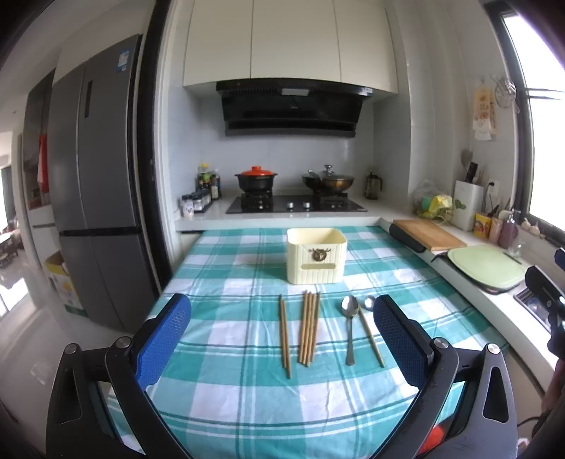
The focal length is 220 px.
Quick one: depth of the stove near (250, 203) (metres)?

1.214 m.

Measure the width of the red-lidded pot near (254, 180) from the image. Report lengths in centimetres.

20.1 cm.

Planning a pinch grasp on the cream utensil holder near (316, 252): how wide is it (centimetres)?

16.1 cm.

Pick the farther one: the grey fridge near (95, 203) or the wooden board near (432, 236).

The grey fridge.

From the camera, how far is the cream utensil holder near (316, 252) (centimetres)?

57.1 cm.

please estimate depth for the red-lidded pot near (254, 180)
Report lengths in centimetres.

118.1 cm.

